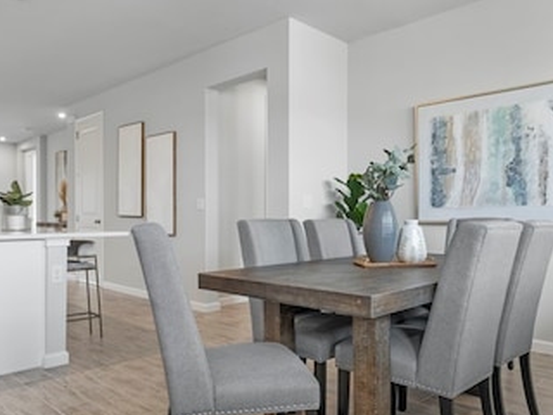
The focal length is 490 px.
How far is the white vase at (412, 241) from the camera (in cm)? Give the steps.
Opposite edges: (412, 219), (412, 264)
Actual size: about 22.5 cm
Size in pixels = 264 - 219 = 45 px
Depth = focal length * actual size / size in pixels = 490 * 22.5 / 45 = 245.0 cm
